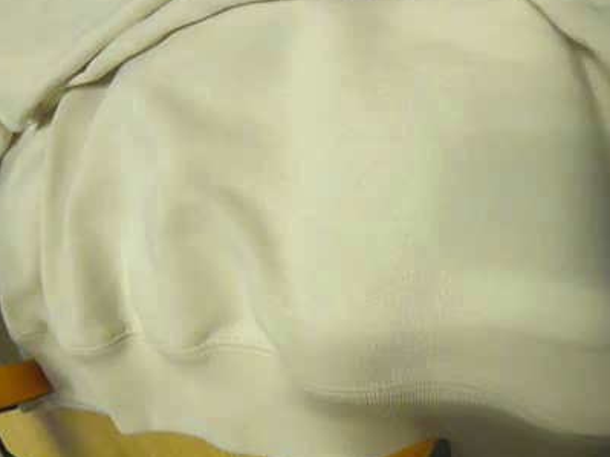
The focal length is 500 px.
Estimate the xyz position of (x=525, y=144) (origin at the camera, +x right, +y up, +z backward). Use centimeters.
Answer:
(5.4, 2.4, -11.1)

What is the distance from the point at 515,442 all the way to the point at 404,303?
5.3 centimetres

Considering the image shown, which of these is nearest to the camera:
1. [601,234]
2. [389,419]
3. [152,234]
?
[601,234]

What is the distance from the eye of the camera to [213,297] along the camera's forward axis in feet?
0.535

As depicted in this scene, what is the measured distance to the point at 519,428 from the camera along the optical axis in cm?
11.1

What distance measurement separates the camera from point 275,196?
149 millimetres

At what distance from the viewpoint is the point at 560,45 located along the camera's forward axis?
106 mm

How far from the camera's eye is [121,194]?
188 mm

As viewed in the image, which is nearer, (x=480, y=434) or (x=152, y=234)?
(x=480, y=434)

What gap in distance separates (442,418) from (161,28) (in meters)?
0.184

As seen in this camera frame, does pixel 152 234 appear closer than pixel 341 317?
No

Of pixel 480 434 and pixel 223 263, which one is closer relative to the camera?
pixel 480 434

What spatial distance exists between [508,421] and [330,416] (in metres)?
0.055

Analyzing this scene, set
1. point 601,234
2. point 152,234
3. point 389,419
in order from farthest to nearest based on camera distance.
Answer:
point 152,234, point 389,419, point 601,234

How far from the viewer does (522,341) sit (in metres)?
0.111

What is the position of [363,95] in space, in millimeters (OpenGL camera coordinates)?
(14, 42, -133)

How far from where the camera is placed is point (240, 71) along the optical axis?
0.158 m

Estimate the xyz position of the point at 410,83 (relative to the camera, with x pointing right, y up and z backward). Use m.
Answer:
(0.026, 0.045, -0.126)

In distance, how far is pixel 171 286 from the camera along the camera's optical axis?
16.9 centimetres

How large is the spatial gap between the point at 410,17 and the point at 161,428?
0.675 feet

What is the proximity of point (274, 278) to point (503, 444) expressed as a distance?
84 millimetres

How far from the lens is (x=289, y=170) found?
0.480ft

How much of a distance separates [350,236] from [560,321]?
2.41 inches
